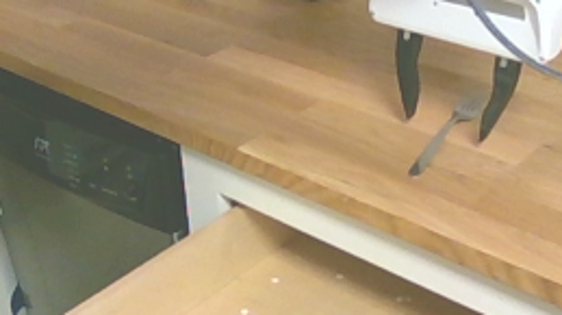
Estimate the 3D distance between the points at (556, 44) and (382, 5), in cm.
18.1
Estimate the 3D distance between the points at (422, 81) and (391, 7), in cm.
8.7
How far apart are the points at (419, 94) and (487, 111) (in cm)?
8.7
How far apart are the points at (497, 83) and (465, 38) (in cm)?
5.4
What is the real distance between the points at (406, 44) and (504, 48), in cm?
11.2
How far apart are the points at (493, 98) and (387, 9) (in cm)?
14.0
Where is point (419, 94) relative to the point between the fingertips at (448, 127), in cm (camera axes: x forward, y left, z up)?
1.1, 2.8, 3.5
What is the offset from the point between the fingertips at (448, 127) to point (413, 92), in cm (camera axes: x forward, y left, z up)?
-0.2, 3.6, 3.6
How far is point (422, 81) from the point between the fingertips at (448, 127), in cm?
5.5
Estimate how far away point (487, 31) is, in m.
0.794
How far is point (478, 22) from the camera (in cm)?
79.7
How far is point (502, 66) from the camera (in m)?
0.806
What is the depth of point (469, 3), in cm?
79.7
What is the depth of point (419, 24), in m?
0.838
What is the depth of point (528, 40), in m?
0.772
